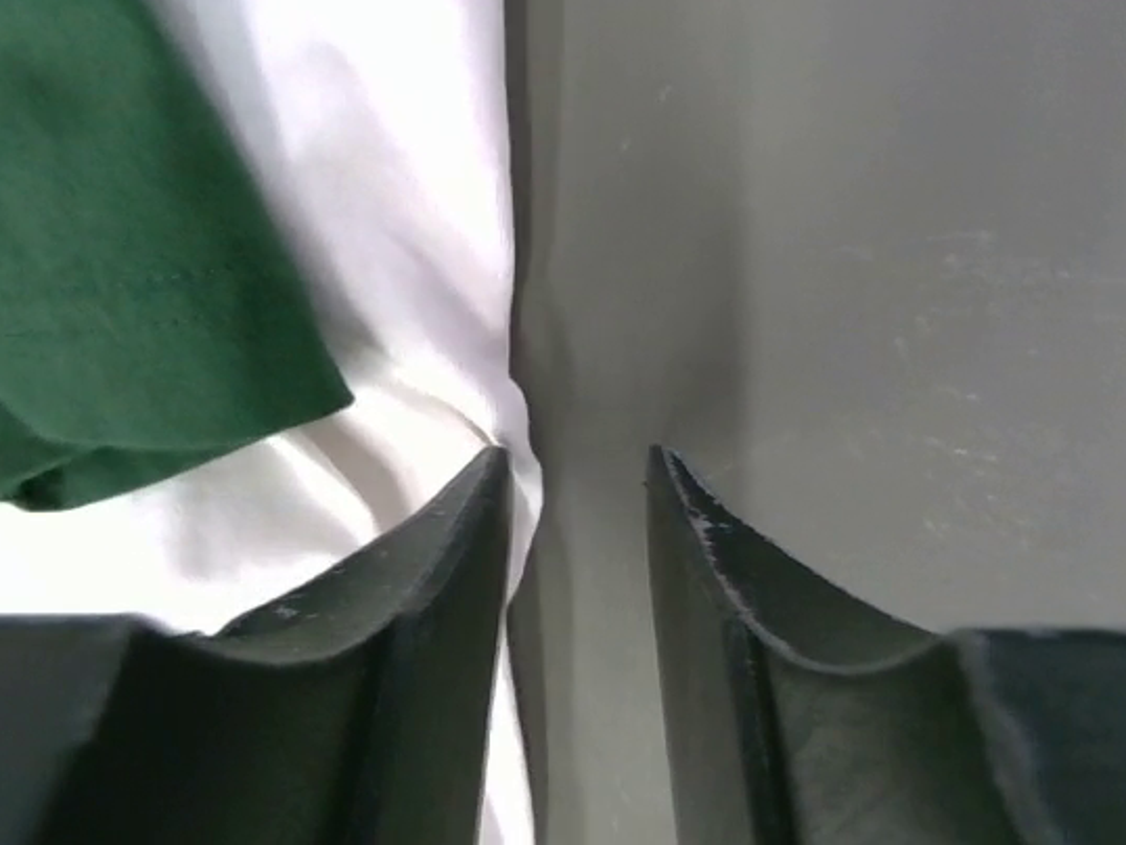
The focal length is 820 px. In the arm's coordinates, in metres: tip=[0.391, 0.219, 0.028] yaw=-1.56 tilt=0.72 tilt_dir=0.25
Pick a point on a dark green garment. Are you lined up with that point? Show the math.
Dark green garment: at (122, 323)
Spot straight below the gripper: (586, 451)
Gap right in the image ≈ -0.053 m
Gap up in the image ≈ 0.031 m
Image right, in the arm's axes = (cos(yaw), sin(yaw)) = (cos(-1.56), sin(-1.56)) = (0.011, -1.000)
Image up, in the arm's axes = (-sin(yaw), cos(yaw)) = (1.000, 0.011)
Move = gap right × image right + gap up × image up = -0.053 × (0.011, -1.000) + 0.031 × (1.000, 0.011) = (0.030, 0.053) m
Target = tip + move = (0.391, 0.219) + (0.030, 0.053) = (0.421, 0.272) m
Length of the move = √(0.030² + 0.053²) = 0.061 m
Lined up (within 0.02 m)? 0.061 ≥ 0.02, so no
